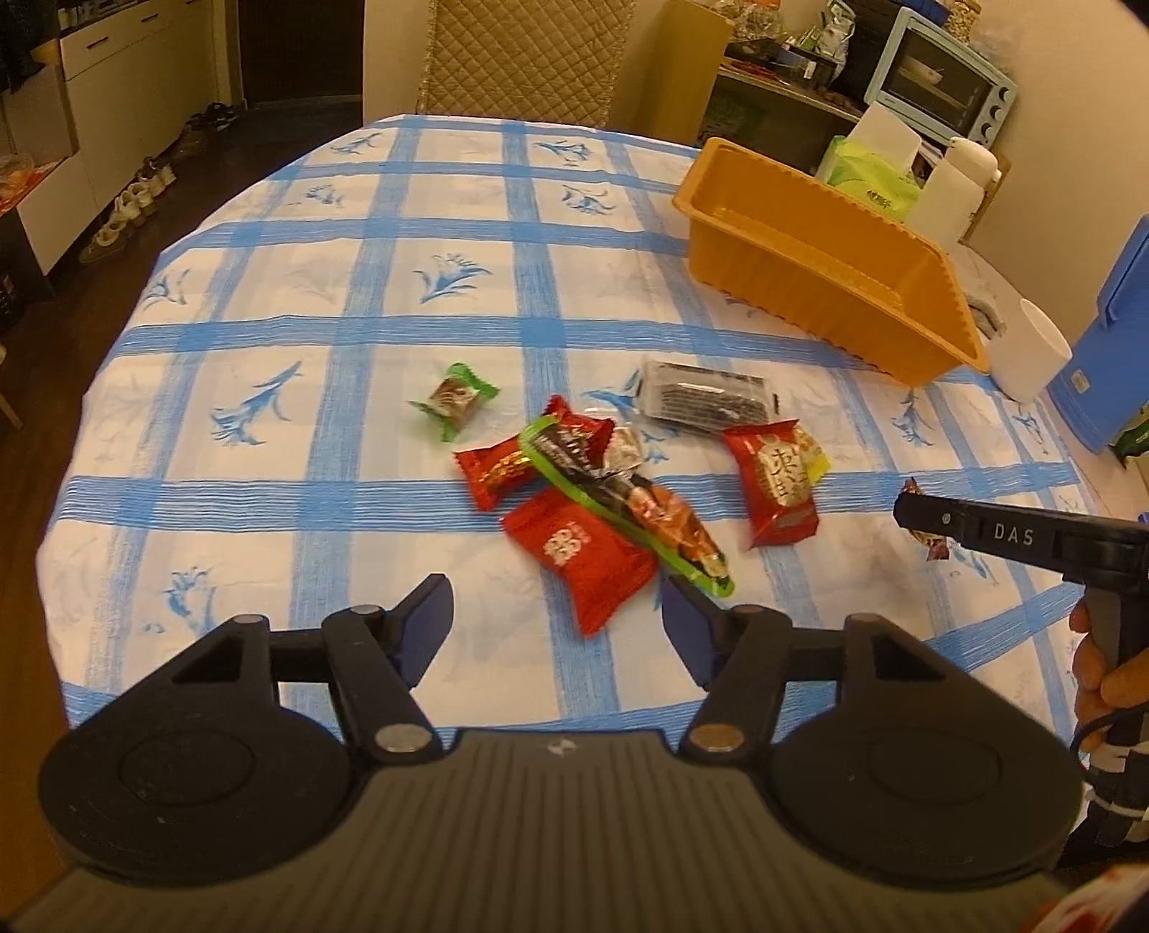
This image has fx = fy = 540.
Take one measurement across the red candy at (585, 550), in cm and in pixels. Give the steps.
Actual size: about 6.2 cm
Edges: (542, 492), (623, 601)
Size in the image = sqrt((623 - 542)^2 + (601 - 492)^2) = 136 px
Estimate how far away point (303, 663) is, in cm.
8.1
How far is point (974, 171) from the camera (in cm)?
38.3
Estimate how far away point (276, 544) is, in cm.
22.1
